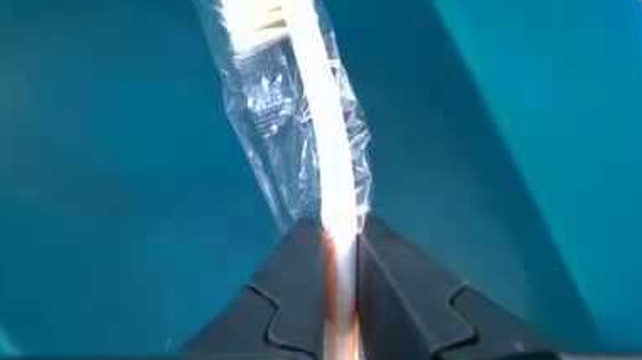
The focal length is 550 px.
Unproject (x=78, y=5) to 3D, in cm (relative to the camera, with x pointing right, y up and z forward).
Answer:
(-6.6, 4.7, 14.1)

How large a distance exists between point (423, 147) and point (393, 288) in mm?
105

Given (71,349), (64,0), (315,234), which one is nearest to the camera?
(315,234)

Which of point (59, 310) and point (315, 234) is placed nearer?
point (315, 234)

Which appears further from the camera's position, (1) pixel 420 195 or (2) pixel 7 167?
(1) pixel 420 195

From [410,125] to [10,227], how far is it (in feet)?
0.40

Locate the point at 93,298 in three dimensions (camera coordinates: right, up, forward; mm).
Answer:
(-67, -35, 158)

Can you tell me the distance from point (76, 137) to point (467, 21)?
120 millimetres

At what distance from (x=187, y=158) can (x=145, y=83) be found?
0.03 m

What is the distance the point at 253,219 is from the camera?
0.17 m

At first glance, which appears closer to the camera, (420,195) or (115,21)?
(115,21)

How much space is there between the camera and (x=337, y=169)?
3.97 inches

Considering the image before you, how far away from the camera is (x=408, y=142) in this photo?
172 millimetres

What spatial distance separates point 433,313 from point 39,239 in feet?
0.41

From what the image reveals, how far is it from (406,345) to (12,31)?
0.429 feet

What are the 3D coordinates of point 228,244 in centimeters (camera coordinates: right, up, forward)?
(-2.8, -1.9, 16.5)

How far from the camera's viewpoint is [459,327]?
0.212ft

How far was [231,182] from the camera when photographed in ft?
0.53

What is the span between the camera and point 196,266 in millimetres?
163

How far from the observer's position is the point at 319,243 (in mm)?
91

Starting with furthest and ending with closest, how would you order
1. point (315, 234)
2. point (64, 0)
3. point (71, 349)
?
1. point (71, 349)
2. point (64, 0)
3. point (315, 234)

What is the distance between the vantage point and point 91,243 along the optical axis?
0.15 metres

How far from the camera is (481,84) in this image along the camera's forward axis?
0.569 ft
